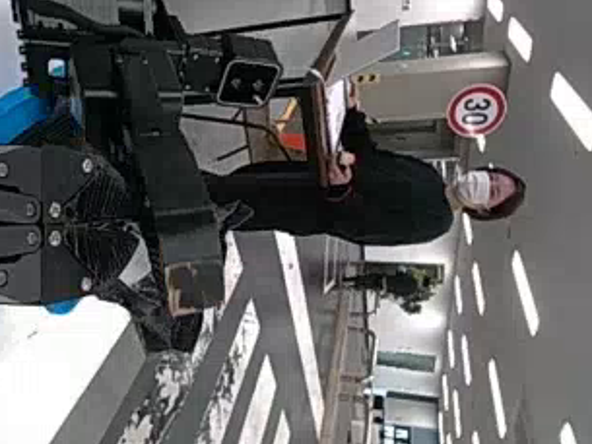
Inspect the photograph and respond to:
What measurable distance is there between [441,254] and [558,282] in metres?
4.563

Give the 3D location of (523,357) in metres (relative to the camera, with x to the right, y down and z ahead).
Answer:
(2.899, 1.743, 5.550)

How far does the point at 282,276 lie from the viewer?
433.9 centimetres

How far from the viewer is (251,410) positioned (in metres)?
3.507

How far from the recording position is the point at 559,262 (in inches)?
175.33

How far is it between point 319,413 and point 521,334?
9.814 feet

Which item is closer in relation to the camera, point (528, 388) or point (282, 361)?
point (282, 361)

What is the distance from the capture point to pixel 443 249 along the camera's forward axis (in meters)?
9.029

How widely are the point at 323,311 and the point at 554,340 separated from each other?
2992 mm

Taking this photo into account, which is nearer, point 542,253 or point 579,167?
point 579,167

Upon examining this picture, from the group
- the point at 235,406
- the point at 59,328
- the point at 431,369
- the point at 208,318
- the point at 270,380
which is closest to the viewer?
the point at 59,328

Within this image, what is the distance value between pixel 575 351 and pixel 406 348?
533.3cm

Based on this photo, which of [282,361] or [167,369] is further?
[282,361]

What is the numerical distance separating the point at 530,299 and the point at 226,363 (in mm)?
3941

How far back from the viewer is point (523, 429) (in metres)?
5.450

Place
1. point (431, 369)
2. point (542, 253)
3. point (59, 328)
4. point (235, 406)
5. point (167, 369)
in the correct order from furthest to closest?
point (431, 369)
point (542, 253)
point (235, 406)
point (167, 369)
point (59, 328)

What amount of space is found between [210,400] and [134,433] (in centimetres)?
83.4

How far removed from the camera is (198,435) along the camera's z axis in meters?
2.583

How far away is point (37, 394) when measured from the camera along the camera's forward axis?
525 millimetres

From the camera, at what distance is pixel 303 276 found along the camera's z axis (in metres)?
5.259

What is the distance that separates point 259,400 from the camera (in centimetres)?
368.6

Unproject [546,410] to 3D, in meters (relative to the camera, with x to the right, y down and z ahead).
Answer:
(2.769, 2.092, 4.819)

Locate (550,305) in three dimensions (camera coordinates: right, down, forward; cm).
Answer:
(272.7, 89.9, 467.9)
